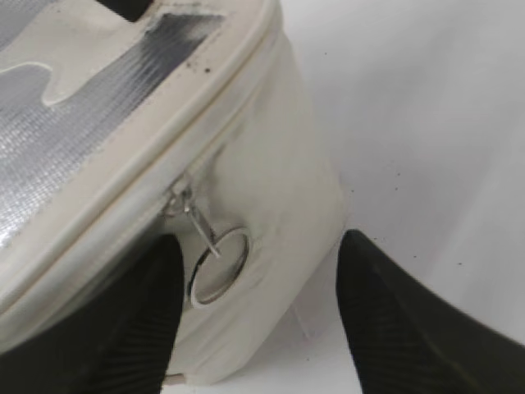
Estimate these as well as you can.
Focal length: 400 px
Prompt: Is the bag at pixel 157,125 inside 41 mm of the manipulator's finger tips?
Response: No

